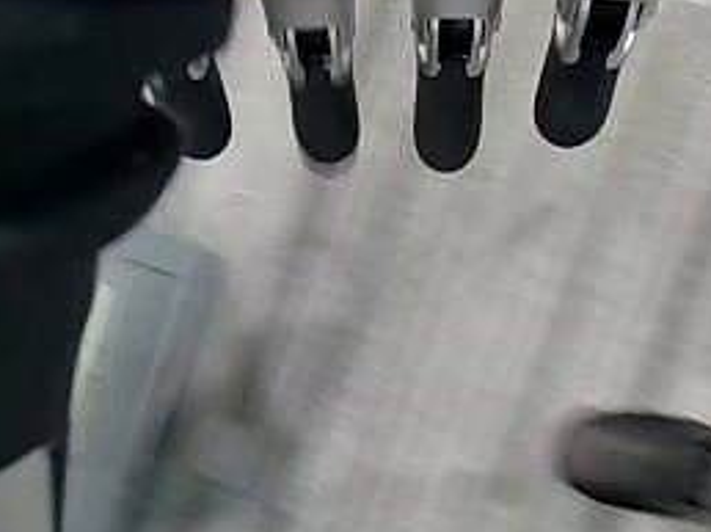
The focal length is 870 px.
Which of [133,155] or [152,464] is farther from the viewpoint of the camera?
[152,464]

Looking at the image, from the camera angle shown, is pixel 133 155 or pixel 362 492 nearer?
pixel 133 155

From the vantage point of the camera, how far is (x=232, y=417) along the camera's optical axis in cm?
63.7

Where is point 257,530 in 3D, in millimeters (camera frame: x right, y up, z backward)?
(-72, -192, -617)

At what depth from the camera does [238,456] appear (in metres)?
0.630

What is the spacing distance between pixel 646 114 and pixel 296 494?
1.183 feet

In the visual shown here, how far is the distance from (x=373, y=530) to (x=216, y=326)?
192mm

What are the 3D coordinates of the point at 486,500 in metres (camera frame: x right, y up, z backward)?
(0.090, -0.160, -0.579)

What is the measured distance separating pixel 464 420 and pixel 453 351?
0.049 metres

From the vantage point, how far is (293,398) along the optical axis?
628 millimetres

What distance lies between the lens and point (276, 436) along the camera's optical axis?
24.63 inches

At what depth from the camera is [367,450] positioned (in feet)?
1.990

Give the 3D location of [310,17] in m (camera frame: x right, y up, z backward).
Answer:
(-0.008, 0.043, -0.157)

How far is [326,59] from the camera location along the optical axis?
0.174m

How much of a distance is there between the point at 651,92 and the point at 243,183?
298 millimetres

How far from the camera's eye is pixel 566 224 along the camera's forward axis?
0.603 meters

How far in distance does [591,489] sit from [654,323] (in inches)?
4.67

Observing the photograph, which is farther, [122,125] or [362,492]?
[362,492]

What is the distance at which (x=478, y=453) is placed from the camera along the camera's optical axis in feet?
1.925

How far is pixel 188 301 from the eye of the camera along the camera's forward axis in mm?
646

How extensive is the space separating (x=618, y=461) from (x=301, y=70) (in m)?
0.441
